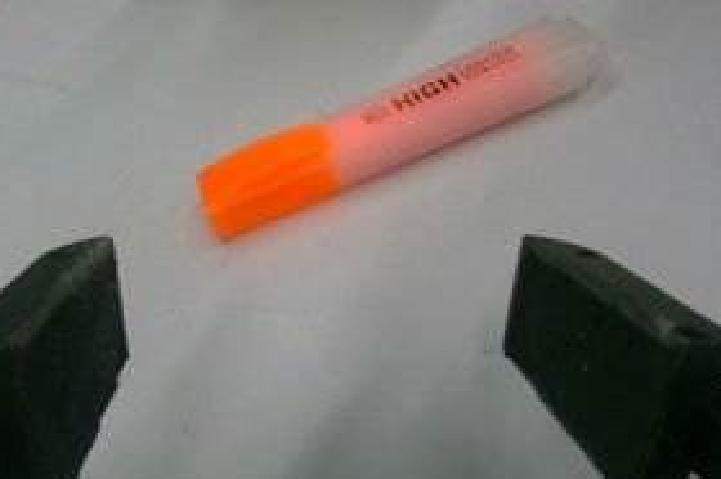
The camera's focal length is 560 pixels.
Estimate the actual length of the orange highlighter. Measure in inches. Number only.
4.7
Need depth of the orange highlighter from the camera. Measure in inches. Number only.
6.2
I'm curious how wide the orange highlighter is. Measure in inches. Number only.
0.9
